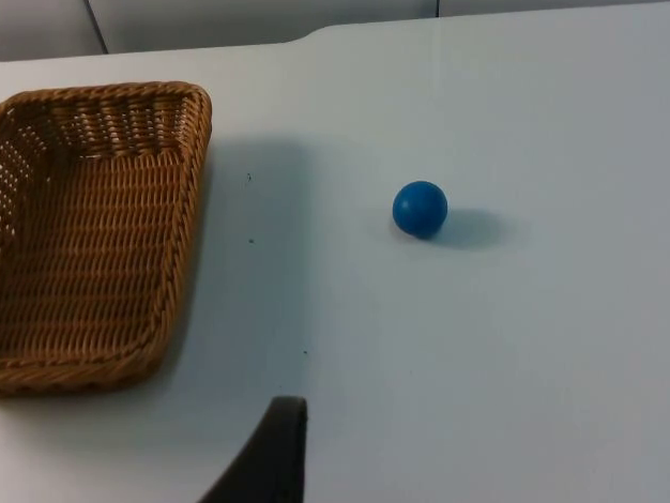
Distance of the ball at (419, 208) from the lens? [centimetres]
48.6 centimetres
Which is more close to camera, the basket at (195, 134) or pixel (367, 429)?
pixel (367, 429)
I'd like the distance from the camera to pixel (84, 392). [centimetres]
43.9 centimetres
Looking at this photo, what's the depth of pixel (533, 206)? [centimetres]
51.7 centimetres
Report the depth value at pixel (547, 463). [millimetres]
382 millimetres
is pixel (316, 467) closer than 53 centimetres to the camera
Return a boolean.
true
